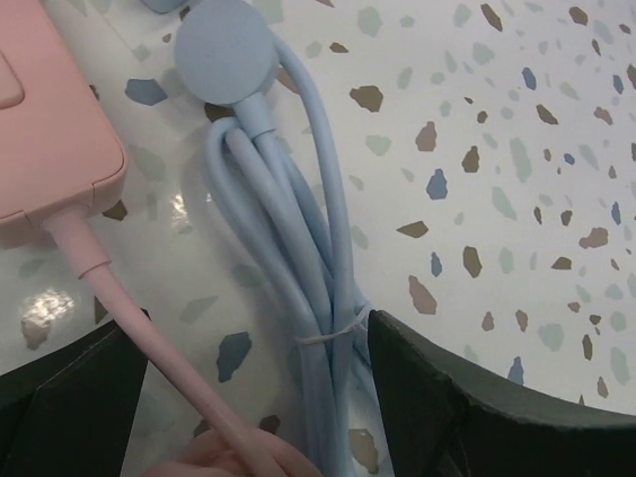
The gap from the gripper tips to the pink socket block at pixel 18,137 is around 8.8 centimetres.
